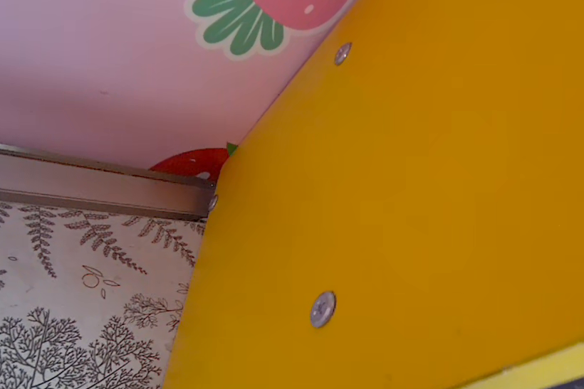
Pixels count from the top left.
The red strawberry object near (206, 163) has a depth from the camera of 32.1 centimetres.
